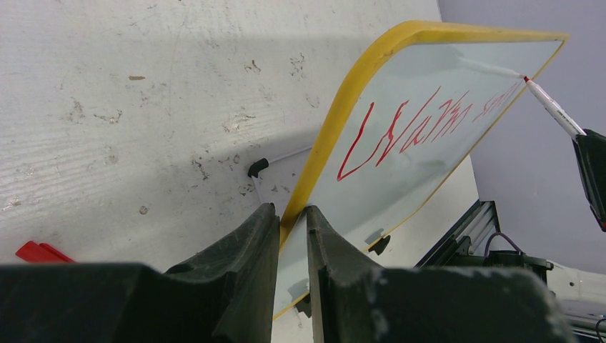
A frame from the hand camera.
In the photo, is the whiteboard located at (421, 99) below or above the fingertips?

The whiteboard located at (421, 99) appears above the fingertips in the photo.

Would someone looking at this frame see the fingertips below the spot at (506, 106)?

Yes.

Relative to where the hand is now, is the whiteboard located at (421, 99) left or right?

Hmm, right.

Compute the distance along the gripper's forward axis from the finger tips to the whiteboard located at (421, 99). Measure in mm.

About 48 mm.

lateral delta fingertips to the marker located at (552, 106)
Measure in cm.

Roughly 24.6 cm right for the marker located at (552, 106).

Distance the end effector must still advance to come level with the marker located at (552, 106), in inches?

Something like 6.3 in.

